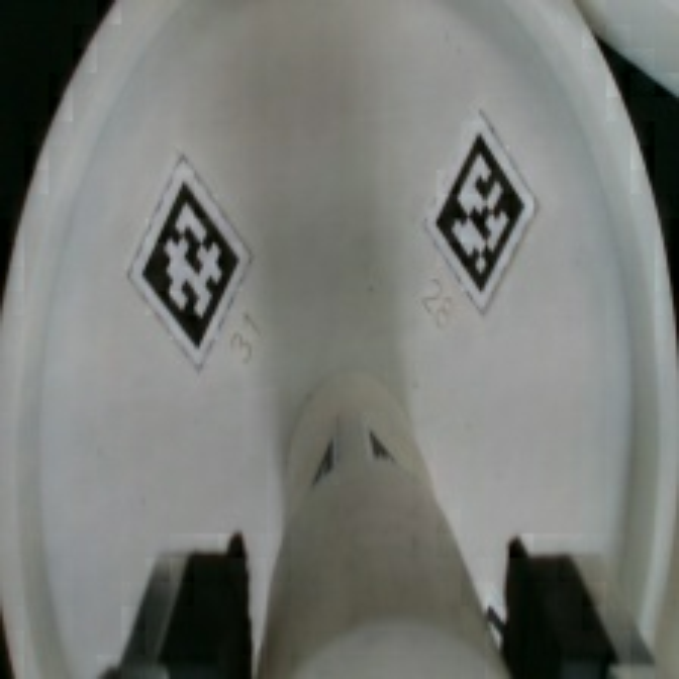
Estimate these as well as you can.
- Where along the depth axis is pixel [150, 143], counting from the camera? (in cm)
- 13.6 centimetres
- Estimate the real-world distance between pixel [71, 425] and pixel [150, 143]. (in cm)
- 5.3 centimetres
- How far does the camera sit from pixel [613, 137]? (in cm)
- 13.7 centimetres
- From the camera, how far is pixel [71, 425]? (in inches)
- 5.6 inches
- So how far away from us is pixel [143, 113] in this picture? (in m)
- 0.135 metres
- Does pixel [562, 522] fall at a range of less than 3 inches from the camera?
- No
